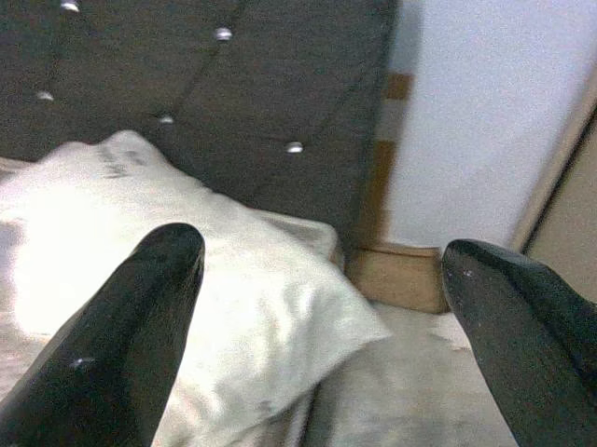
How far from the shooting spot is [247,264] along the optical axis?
17.33 inches

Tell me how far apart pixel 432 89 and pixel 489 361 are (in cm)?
102.2

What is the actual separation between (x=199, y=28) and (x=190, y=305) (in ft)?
2.167

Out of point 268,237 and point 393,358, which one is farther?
point 393,358

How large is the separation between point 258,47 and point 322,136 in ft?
0.595

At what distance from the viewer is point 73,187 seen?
53.0 centimetres

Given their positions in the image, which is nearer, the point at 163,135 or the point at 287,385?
the point at 287,385

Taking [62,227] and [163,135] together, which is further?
[163,135]

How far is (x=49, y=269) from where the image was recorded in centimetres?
43.1

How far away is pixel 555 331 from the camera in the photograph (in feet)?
0.205

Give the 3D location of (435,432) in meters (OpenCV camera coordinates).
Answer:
(0.299, 0.462, 0.844)

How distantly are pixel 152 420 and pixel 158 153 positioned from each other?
0.698m

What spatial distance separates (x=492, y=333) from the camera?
3.20 inches

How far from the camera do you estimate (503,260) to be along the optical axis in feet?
0.266

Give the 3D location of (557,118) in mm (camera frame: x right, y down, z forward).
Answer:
(646, -268, 951)

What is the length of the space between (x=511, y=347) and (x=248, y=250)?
1.305 ft

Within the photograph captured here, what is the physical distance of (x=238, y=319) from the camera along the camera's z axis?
0.398 m

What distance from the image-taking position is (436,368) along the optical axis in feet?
3.170

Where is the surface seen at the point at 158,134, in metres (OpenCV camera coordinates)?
(-0.288, -0.183, 0.767)

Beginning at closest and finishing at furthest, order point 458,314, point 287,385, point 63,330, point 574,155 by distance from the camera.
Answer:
1. point 63,330
2. point 458,314
3. point 287,385
4. point 574,155

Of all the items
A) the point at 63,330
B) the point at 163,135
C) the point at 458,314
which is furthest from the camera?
the point at 163,135

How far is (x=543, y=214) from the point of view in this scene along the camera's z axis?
103.3cm
